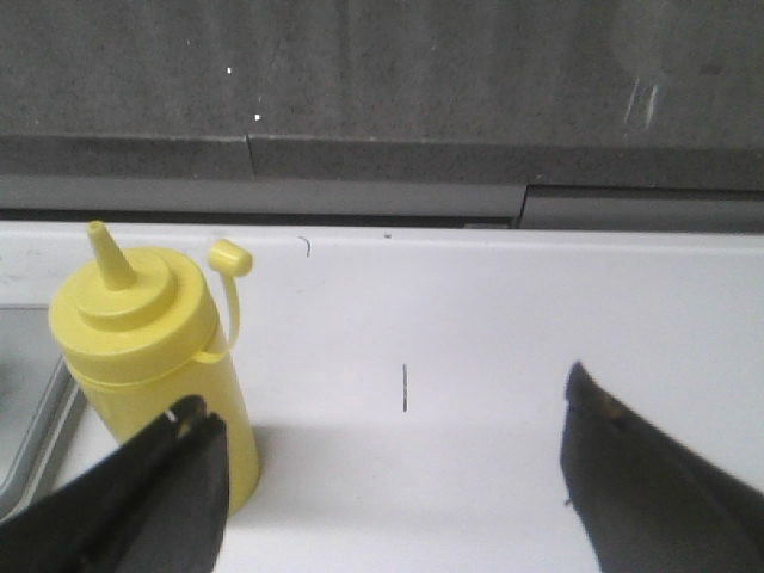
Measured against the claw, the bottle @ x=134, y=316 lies left.
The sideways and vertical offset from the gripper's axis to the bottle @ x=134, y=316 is 95 mm to the left and 23 mm down.
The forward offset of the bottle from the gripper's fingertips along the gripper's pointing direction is 104 mm.
